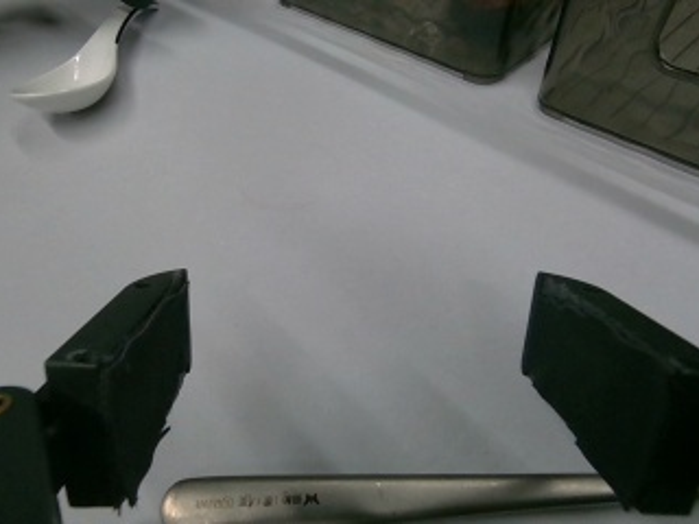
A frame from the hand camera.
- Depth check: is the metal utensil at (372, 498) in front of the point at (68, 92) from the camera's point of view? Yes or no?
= Yes.
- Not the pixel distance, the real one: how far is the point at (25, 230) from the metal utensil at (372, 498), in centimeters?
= 15.9
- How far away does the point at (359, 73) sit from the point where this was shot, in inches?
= 8.8
